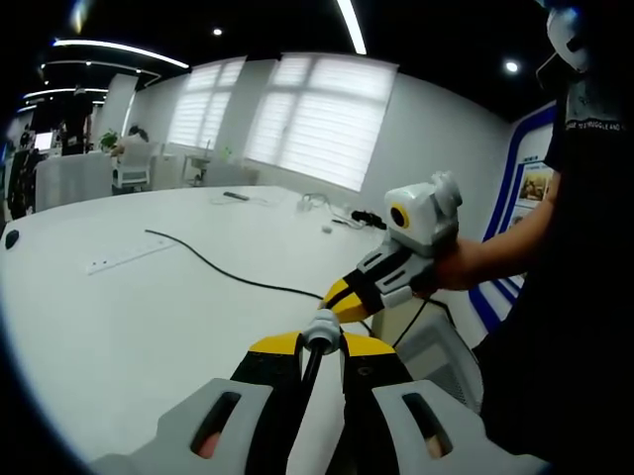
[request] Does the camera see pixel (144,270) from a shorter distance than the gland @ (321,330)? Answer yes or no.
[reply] no
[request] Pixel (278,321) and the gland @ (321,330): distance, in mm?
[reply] Around 324 mm.
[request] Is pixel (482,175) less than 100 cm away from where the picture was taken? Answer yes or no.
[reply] no
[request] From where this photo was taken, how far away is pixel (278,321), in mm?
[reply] Around 400 mm.
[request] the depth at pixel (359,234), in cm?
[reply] Maybe 130.5 cm.
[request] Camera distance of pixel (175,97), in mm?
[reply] Roughly 3124 mm.
